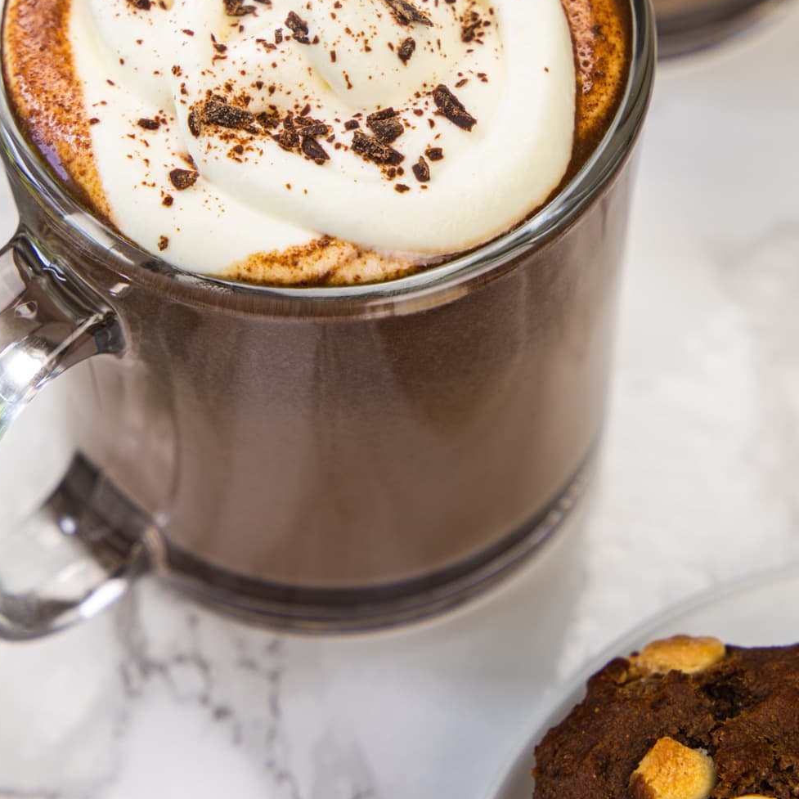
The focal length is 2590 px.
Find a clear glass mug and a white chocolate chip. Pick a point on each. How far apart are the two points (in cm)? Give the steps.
Clear glass mug: at (258, 398), depth ≈ 32.8 cm
White chocolate chip: at (680, 654), depth ≈ 33.3 cm
Offset in the image plane ≈ 6.4 cm
Depth offset = 33.3 - 32.8 = 0.5 cm
Distance = sqrt(offset in the image plane^2 + depth offset^2) = sqrt(6.4^2 + 0.5^2) = 6.4 cm
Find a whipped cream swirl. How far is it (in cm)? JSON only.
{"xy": [316, 35], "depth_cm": 32.6}
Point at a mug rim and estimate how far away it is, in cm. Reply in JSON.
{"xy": [344, 295], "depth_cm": 31.0}
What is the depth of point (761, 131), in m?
0.441
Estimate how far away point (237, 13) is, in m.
0.334
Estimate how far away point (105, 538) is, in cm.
37.3
